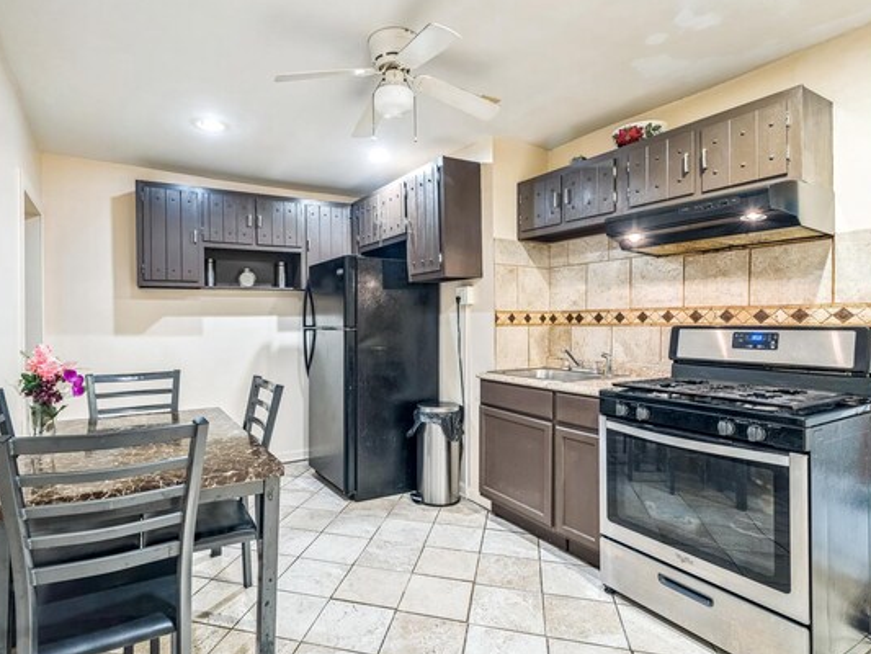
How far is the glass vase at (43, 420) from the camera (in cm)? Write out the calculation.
Opposite edges: (40, 405), (40, 436)
Actual size ≈ 10.9 cm
Size in pixels = 436 − 405 = 31 px
Focal length ≈ 500 px
Depth = focal length × actual size ÷ size in pixels = 500 × 10.9 ÷ 31 = 175.8 cm
